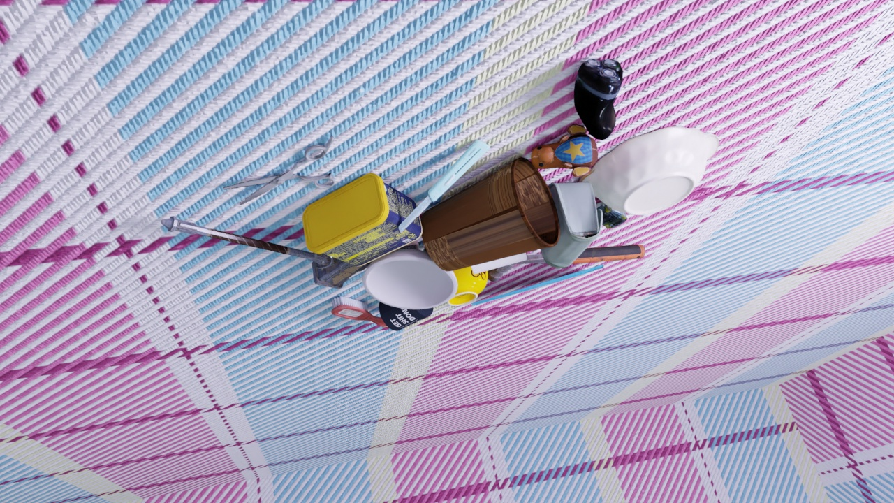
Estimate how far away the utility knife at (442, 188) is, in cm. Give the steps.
Edges: (485, 142), (398, 229)
Actual size across the line of sight: about 16.5 cm
Size in the image = sqrt((485 - 398)^2 + (229 - 142)^2) = 123 px
Focal length: about 640 px
Distance = focal length * actual size / size in the image = 640 * 16.5 / 123 = 85.9 cm
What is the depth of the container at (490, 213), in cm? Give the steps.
Edges: (422, 235), (554, 204)
Actual size across the line of sight: about 19.8 cm
Size in the image = sqrt((554 - 422)^2 + (235 - 204)^2) = 136 px
Distance = focal length * actual size / size in the image = 640 * 19.8 / 136 = 93.2 cm
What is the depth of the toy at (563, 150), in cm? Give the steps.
Edges: (530, 154), (597, 154)
Actual size across the line of sight: about 9.4 cm
Size in the image = 597 - 530 = 67 px
Distance = focal length * actual size / size in the image = 640 * 9.4 / 67 = 89.8 cm
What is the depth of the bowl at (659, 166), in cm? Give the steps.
Edges: (606, 205), (712, 134)
Actual size across the line of sight: about 19.5 cm
Size in the image = sqrt((712 - 606)^2 + (205 - 134)^2) = 128 px
Distance = focal length * actual size / size in the image = 640 * 19.5 / 128 = 97.5 cm
